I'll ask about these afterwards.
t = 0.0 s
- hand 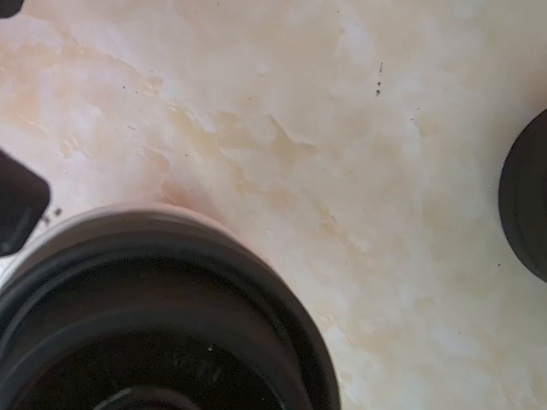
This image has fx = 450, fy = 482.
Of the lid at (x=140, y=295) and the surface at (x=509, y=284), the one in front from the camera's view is the lid at (x=140, y=295).
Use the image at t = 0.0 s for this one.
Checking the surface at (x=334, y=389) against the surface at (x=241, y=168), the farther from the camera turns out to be the surface at (x=241, y=168).
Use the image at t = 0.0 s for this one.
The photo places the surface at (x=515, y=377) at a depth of 0.27 m.
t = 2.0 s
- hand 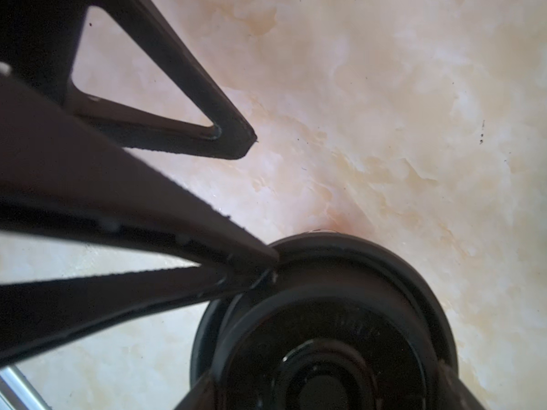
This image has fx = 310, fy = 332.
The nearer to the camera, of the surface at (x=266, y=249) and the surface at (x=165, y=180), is the surface at (x=165, y=180).
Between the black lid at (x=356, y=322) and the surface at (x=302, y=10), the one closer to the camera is the black lid at (x=356, y=322).
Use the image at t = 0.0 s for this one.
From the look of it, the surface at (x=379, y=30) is 0.24 m from the camera.
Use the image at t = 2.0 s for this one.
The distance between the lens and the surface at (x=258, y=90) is 0.21 m.
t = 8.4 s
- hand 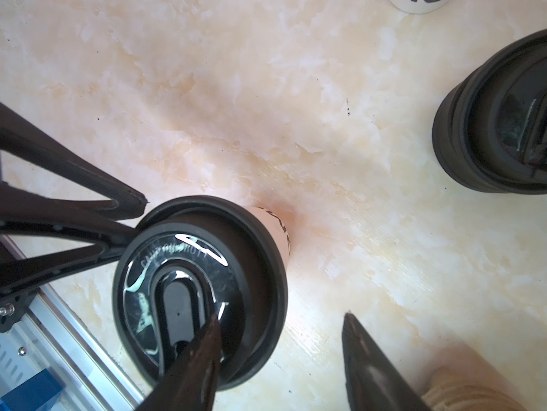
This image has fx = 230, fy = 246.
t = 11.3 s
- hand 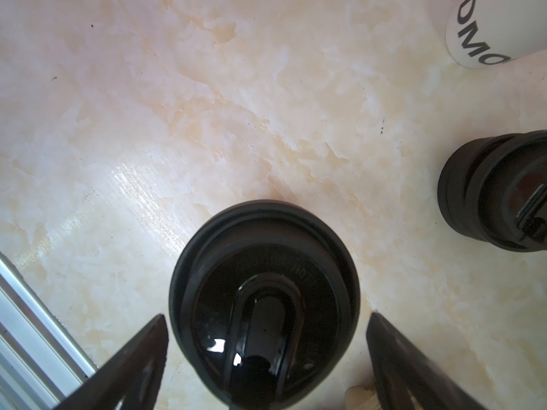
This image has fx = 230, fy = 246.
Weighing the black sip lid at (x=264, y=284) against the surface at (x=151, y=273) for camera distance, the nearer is the black sip lid at (x=264, y=284).
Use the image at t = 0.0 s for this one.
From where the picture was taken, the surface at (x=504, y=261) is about 0.26 m away.
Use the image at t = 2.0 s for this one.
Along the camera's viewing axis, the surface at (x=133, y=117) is 0.12 m out.
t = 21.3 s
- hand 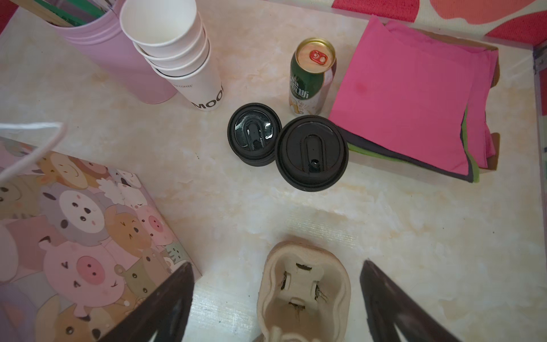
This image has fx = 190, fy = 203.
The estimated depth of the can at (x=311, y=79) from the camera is 0.26 m.
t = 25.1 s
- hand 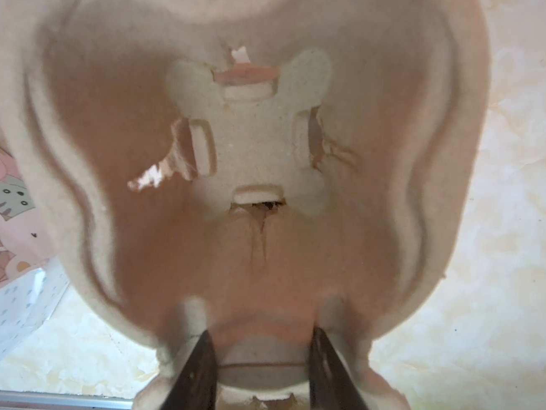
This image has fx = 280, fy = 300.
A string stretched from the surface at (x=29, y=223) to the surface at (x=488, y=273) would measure 0.33 m.
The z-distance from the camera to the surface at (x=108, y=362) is 0.27 m.
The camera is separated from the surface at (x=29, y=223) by 0.18 m.
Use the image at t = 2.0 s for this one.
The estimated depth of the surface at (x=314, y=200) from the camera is 0.21 m.
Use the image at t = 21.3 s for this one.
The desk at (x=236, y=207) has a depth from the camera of 0.33 m.
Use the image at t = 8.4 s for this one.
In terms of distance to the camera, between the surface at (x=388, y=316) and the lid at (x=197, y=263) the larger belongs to the surface at (x=388, y=316).
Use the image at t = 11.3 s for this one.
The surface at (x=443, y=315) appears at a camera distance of 0.24 m.
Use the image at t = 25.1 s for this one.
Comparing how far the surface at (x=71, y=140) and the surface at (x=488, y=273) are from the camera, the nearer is the surface at (x=71, y=140).
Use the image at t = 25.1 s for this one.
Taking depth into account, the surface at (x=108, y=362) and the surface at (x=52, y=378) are 0.07 m apart.
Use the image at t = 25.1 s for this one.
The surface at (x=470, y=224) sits 0.21 m from the camera.
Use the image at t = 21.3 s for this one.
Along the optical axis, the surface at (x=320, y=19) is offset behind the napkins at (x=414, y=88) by 0.10 m.
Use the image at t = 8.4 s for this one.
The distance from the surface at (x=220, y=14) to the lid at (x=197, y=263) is 0.23 m.
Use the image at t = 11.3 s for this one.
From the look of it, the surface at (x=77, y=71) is 0.19 m from the camera.
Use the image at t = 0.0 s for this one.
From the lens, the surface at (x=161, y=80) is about 0.21 m away.
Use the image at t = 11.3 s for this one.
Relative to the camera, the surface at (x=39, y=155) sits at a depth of 0.19 m.
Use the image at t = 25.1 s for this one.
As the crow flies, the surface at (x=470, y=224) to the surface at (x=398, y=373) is 0.13 m.
